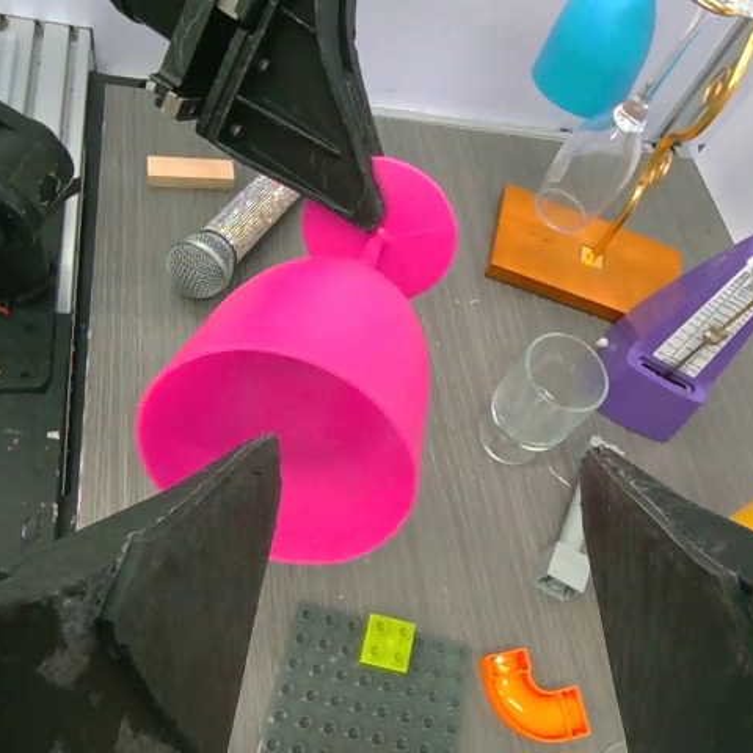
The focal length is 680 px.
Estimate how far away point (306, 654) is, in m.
0.449
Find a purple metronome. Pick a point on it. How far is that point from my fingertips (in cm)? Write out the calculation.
Where the fingertips would meet: at (424, 455), depth: about 14.9 cm
Purple metronome: at (667, 349), depth: about 58.1 cm
Ahead = object depth - fingertip depth = 58.1 - 14.9 = 43.2 cm
Right of the fingertips: about 20.0 cm
Down from the fingertips: about -4.2 cm
Total distance = sqrt(ahead^2 + right^2 + down^2) = sqrt(43.2^2 + 20.0^2 + (-4.2)^2) = 47.8 cm
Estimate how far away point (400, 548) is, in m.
0.513
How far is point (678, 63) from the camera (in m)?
0.479
